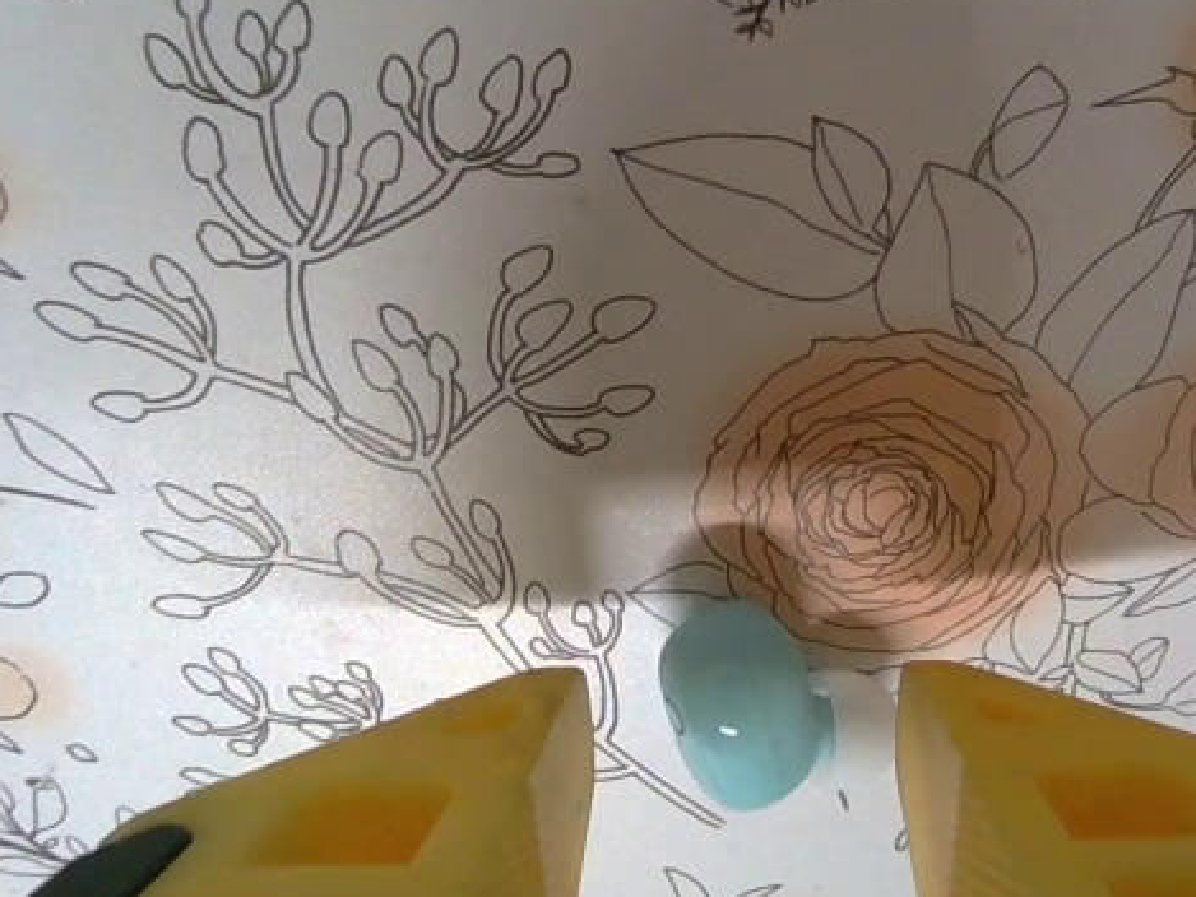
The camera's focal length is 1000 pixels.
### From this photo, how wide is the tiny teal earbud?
I'd say 15 millimeters.

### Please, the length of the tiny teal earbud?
About 21 millimeters.

